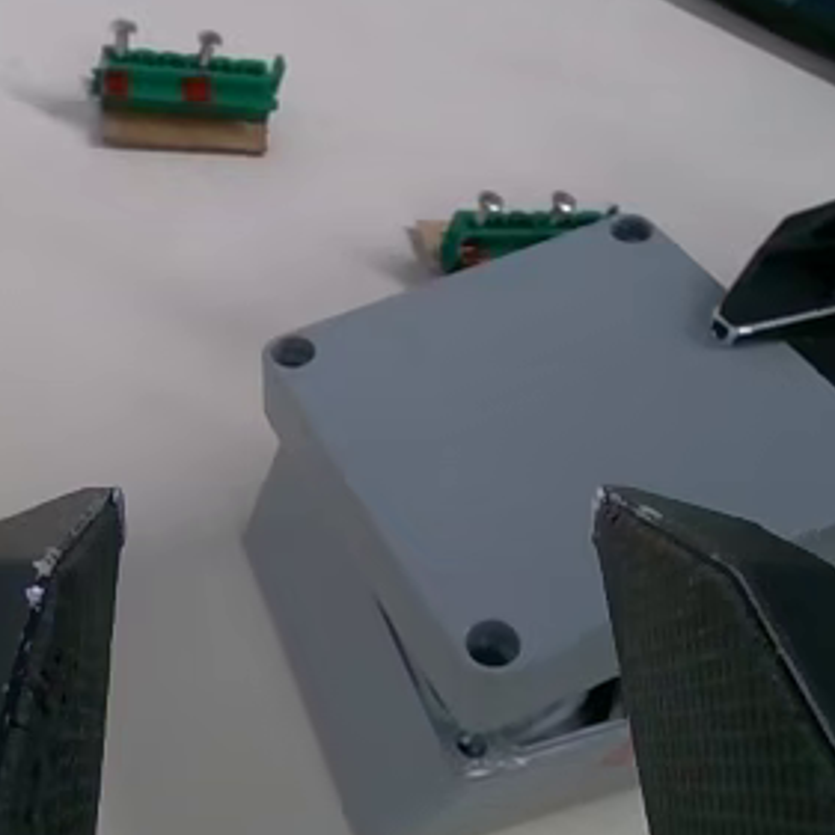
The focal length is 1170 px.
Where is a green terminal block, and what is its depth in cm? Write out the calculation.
Pixel: (203, 99)
Edges: (90, 79), (279, 104)
Span in the image = sqrt((279 - 90)^2 + (104 - 79)^2) = 191 px
Physical span ≈ 4.7 cm
Depth = focal length * physical span / span in the image = 1170 * 4.7 / 191 = 28.8 cm
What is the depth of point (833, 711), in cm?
6.4
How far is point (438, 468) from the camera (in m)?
0.171
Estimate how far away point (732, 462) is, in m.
0.172
